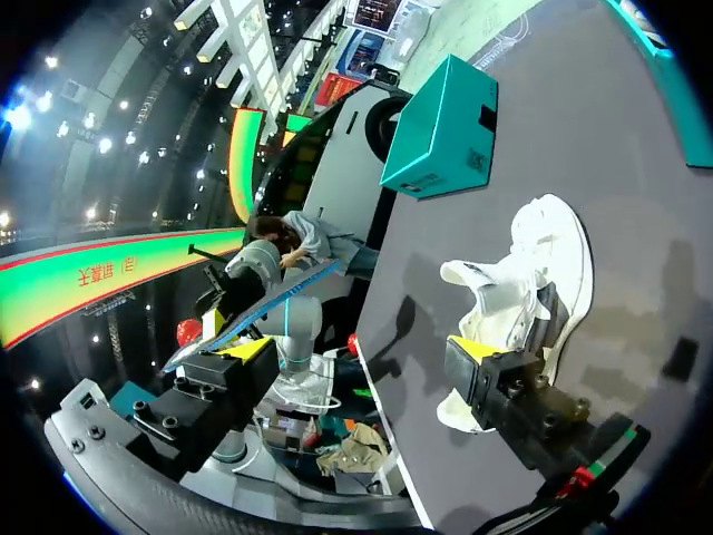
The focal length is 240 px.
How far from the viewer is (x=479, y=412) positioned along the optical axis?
0.217ft

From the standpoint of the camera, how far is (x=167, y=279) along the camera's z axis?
4.918 meters

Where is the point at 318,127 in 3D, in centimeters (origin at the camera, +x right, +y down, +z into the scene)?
(-51.0, -150.4, 243.7)

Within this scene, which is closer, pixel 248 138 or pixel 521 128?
pixel 521 128

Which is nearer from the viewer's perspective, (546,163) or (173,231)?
(546,163)

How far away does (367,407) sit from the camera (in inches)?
44.90

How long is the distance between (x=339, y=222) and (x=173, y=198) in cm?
493.7

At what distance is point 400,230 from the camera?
85.7 centimetres

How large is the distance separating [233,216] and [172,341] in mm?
4298

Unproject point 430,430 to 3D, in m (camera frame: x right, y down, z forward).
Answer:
(0.132, 0.335, 0.349)

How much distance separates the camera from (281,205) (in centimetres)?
252.9

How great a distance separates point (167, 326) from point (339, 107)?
23.260 ft

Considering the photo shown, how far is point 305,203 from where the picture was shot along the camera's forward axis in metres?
2.527

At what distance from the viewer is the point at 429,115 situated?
0.658 m

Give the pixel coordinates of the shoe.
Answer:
(534,280)

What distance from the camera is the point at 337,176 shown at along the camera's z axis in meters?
2.545

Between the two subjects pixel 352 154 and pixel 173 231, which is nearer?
pixel 352 154

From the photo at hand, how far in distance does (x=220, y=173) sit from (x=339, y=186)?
4.799 meters
